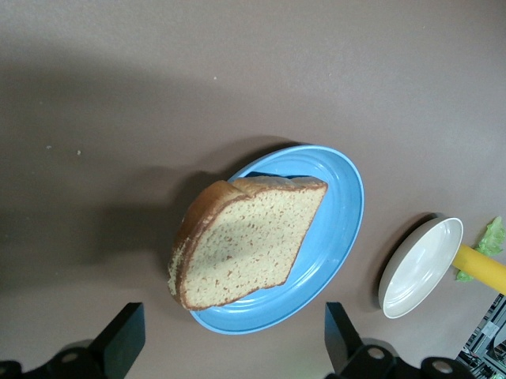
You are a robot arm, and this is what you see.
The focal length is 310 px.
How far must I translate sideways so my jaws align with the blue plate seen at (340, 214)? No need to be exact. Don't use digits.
Right: ten centimetres
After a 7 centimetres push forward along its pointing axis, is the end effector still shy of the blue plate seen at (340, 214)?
Yes
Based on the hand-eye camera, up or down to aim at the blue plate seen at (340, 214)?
Up
